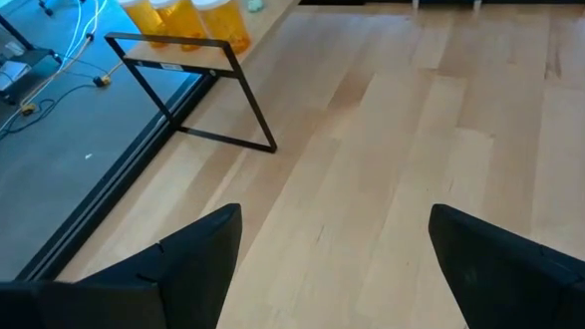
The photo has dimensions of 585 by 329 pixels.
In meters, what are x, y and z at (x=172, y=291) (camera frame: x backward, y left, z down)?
(-0.066, 0.024, 0.026)

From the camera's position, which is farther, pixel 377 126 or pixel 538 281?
pixel 377 126

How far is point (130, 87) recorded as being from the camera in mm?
2437

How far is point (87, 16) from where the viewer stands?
3.47 metres

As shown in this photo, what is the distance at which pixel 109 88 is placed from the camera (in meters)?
2.51

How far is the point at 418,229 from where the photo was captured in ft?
1.16

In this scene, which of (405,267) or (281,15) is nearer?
(405,267)

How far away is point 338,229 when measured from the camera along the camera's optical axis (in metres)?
0.38

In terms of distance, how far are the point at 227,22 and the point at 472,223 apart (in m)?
0.35

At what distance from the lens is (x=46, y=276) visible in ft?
1.43

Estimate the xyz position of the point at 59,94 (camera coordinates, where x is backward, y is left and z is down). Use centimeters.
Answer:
(-266.9, 188.9, -57.0)

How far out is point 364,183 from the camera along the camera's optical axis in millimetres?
406

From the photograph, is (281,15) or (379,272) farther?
(281,15)

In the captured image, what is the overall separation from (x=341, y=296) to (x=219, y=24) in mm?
320

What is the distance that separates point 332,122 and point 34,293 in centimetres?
46.1

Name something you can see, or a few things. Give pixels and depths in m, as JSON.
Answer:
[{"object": "orange bottles", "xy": [182, 13], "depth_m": 0.381}]

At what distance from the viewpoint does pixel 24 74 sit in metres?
2.93

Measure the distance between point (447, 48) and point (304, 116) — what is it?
0.26 meters
